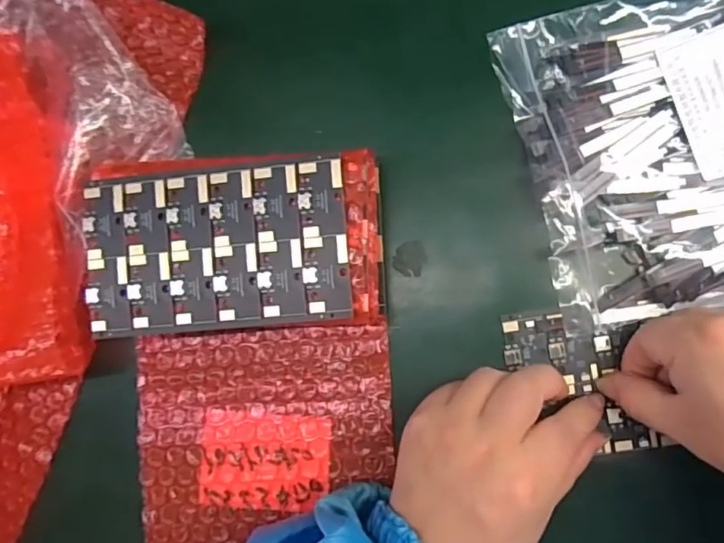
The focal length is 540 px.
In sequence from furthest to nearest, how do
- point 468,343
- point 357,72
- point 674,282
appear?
point 357,72
point 468,343
point 674,282

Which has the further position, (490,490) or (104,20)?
(104,20)

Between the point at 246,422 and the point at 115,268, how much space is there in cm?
10.2

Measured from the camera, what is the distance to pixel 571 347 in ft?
0.854

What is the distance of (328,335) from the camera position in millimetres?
292

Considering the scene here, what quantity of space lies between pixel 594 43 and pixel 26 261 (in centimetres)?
31.0

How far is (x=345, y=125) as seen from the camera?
303mm

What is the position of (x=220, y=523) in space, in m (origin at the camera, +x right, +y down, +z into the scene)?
(-0.074, 0.136, 0.295)

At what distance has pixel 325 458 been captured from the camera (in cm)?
28.6

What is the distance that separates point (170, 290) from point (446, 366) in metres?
0.143

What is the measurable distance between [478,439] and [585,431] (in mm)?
52

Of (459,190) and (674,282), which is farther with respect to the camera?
(459,190)

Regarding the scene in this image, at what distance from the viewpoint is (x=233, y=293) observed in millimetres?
273

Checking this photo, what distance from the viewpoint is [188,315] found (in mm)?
279

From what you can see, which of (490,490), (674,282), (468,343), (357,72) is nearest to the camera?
(490,490)

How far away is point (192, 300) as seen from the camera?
277 millimetres

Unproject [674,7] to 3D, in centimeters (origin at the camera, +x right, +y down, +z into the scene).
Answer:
(15.5, -13.0, 25.6)

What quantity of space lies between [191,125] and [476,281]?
0.587 feet

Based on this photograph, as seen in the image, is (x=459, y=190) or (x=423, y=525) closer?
(x=423, y=525)

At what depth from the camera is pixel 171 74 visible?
32.4 centimetres

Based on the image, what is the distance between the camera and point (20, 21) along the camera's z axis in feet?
1.097

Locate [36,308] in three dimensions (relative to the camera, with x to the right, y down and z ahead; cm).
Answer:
(-16.6, 2.0, 30.4)

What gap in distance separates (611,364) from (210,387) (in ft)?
0.697
